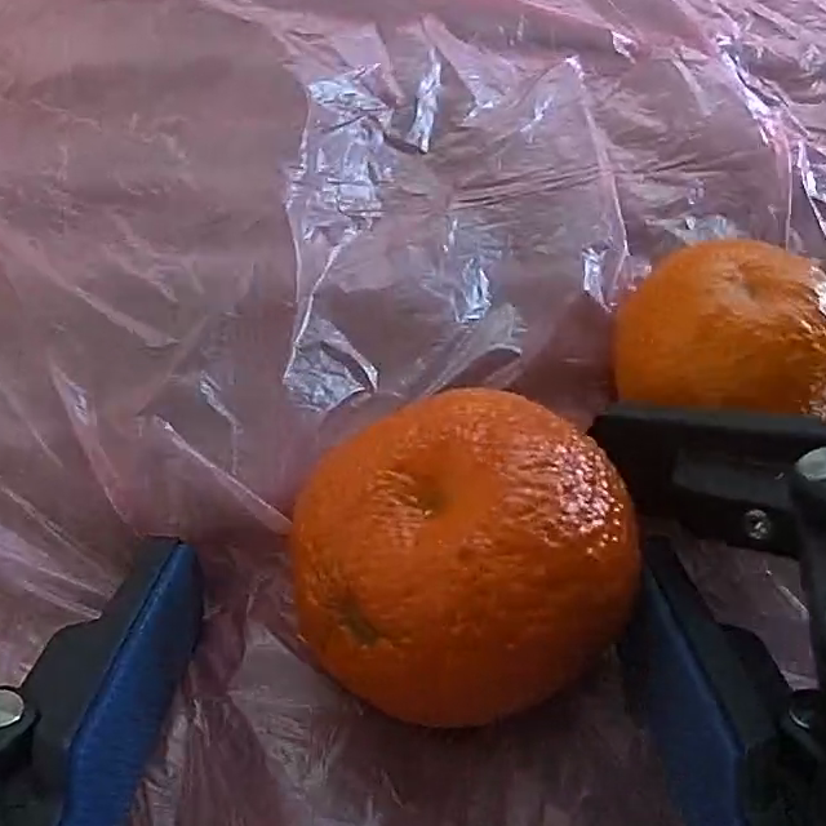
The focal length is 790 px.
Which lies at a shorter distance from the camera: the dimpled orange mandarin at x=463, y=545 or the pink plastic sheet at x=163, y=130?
dimpled orange mandarin
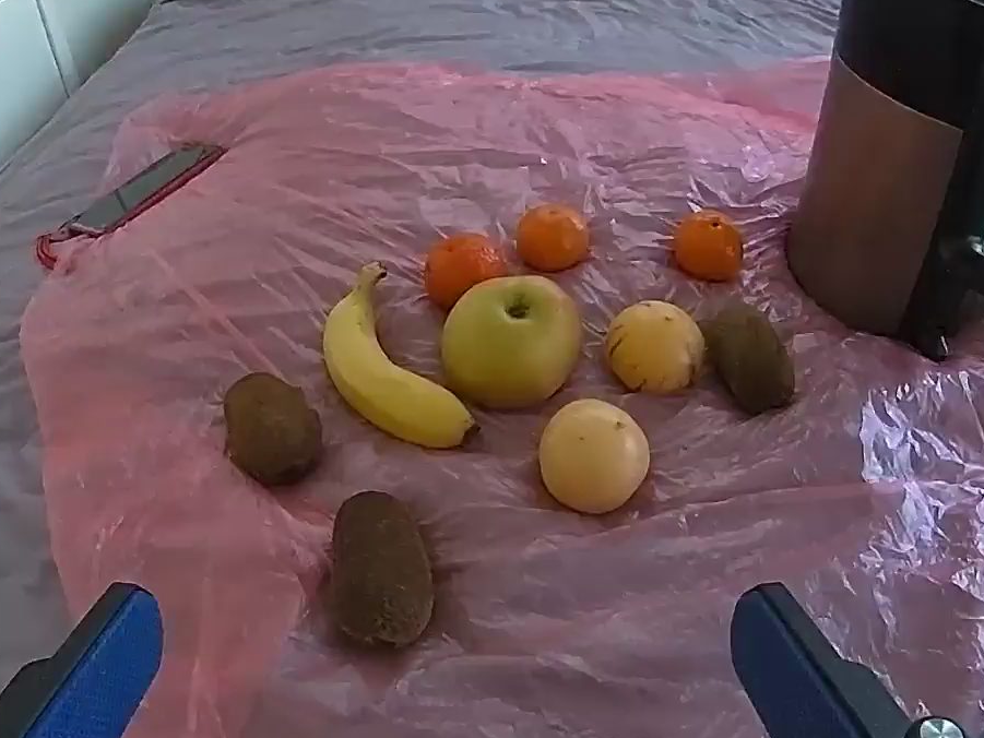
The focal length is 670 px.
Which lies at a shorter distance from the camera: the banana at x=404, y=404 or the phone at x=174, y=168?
banana
